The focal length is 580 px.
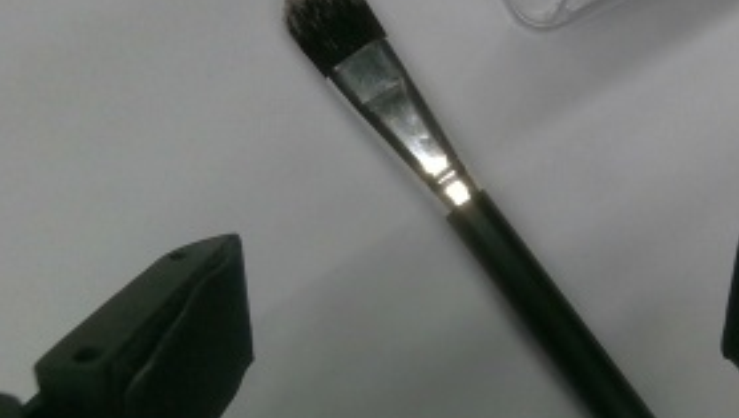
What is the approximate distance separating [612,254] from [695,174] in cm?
3.0

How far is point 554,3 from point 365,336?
96mm

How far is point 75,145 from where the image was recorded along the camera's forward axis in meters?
0.152

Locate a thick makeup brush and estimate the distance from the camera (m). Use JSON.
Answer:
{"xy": [466, 209], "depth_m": 0.138}

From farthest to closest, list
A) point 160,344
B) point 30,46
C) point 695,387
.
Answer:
point 30,46
point 695,387
point 160,344

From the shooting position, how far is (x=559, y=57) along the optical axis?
5.75 inches

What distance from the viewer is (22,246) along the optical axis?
150mm

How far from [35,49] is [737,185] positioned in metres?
0.182

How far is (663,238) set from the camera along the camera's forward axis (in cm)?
13.8

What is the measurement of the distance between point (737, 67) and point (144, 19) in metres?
0.154

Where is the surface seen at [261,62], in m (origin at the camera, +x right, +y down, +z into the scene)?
(-0.027, -0.037, 0.151)

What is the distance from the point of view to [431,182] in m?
0.144

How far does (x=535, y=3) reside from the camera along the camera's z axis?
0.476 feet

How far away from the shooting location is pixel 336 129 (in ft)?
0.484

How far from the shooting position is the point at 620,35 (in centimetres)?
14.6

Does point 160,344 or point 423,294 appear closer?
point 160,344

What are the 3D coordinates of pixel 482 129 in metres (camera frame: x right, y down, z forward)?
(0.029, -0.020, 0.145)

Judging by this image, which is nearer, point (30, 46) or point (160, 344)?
point (160, 344)
